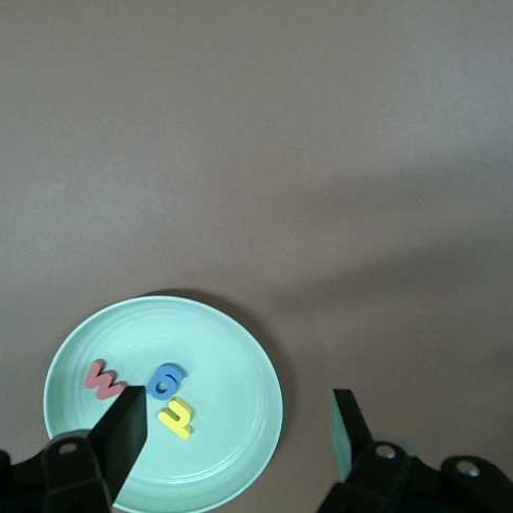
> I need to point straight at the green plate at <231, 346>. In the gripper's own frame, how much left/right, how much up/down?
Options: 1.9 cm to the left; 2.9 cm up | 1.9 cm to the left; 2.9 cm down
1.9 cm to the left; 2.9 cm down
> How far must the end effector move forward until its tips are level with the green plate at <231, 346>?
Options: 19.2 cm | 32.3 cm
19.2 cm
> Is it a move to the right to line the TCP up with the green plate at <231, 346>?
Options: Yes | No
No
